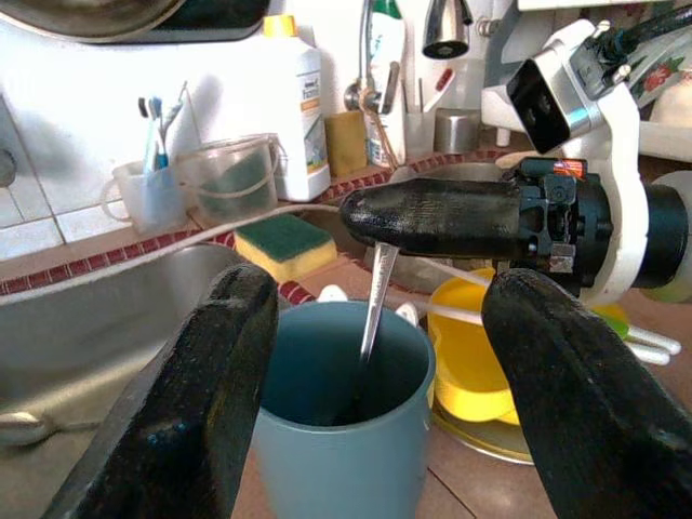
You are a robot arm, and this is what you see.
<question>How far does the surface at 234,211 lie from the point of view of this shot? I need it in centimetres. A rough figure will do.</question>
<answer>Approx. 52 cm</answer>
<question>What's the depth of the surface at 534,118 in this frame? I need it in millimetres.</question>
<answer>Approx. 186 mm</answer>
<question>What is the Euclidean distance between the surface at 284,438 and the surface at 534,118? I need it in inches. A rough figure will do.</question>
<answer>Approx. 7 in</answer>
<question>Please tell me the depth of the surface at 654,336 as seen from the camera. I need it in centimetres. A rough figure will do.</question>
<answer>Approx. 20 cm</answer>
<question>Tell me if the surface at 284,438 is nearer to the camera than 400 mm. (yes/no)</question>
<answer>Yes</answer>
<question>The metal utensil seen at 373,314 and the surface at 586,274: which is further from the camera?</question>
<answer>The metal utensil seen at 373,314</answer>
